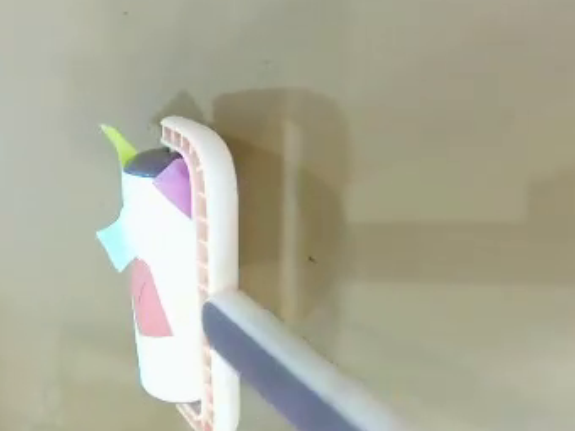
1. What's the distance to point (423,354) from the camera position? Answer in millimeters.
It's about 271 mm away.
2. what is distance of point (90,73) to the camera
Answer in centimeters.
That's 29.4 cm.
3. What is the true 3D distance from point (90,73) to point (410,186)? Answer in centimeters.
Around 16.6 cm.
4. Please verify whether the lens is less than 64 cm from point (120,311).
yes
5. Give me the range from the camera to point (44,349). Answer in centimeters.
About 38.7 cm.
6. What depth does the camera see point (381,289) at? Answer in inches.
Roughly 10.6 in.
